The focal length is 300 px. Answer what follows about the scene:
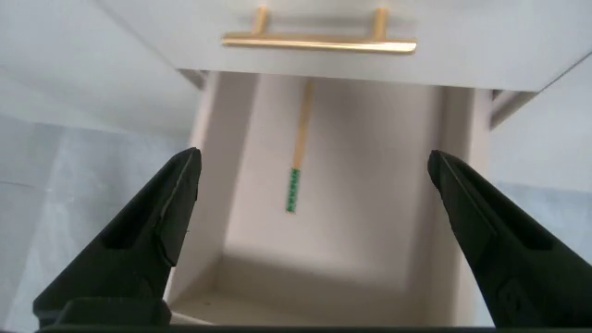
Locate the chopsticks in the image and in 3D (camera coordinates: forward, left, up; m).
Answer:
[298,152], at (0.502, -0.005, 0.022)

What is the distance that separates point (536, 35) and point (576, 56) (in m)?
0.05

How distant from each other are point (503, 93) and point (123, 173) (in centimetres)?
103.0

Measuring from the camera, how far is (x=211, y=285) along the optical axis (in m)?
0.48

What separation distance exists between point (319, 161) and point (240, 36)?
27.0cm

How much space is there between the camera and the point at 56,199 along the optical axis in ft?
3.39

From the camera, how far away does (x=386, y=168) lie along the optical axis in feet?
1.54

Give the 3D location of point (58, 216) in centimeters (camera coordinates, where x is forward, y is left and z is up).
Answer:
(102.4, 80.3, -17.6)

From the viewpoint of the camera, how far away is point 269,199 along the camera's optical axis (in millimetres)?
504

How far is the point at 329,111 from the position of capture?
0.50 metres

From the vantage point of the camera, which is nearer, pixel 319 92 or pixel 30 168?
pixel 319 92

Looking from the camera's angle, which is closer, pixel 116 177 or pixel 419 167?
pixel 419 167

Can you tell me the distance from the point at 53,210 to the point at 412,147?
1170 mm

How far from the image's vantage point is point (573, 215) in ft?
2.31

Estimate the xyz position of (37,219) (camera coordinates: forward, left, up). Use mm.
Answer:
(1010, 864, -183)

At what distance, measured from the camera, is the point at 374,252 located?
0.46m

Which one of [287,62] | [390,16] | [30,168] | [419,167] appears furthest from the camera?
[30,168]

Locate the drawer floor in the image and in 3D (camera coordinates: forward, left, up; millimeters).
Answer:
[388,213], at (459, -142, -72)

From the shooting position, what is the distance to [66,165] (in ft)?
3.42
